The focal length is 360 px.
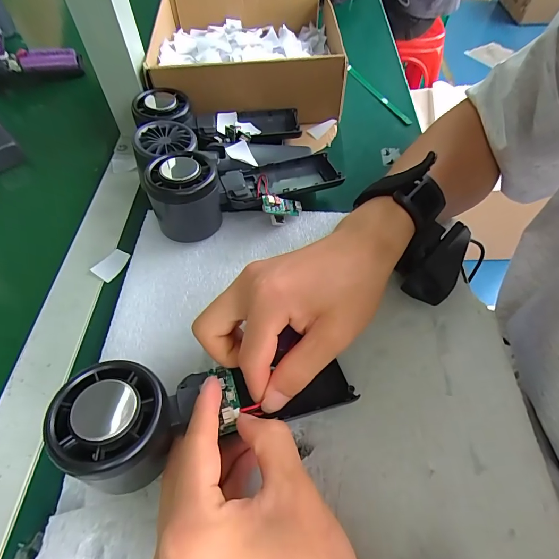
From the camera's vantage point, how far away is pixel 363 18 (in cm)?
68.3

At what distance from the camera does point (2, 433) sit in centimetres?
23.3

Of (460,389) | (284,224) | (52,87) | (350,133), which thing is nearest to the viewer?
(460,389)

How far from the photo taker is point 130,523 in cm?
19.8

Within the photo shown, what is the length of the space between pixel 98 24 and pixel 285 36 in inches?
8.53

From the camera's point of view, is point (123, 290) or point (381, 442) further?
point (123, 290)

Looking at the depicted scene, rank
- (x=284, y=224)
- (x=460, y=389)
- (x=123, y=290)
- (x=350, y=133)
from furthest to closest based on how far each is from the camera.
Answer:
(x=350, y=133) > (x=284, y=224) > (x=123, y=290) > (x=460, y=389)

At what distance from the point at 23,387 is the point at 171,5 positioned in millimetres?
490

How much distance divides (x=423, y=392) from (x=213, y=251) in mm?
191

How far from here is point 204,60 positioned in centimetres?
40.2

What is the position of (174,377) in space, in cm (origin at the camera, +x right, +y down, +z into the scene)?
(-7.1, 6.7, 24.5)

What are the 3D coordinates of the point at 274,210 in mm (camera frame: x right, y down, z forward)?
(-4, -57, 298)

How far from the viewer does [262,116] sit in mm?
389

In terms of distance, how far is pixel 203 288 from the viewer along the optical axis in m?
0.282

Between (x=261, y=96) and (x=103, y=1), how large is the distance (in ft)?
0.503

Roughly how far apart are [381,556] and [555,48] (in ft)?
1.050

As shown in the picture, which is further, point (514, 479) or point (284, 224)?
point (284, 224)

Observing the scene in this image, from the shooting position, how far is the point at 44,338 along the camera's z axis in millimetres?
270

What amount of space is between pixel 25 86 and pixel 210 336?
20.01 inches

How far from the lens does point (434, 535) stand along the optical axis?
194mm

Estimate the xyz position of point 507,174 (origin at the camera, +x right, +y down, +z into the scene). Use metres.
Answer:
(0.187, -0.086, 0.297)

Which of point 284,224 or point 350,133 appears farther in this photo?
point 350,133

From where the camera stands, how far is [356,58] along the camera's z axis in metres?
0.605
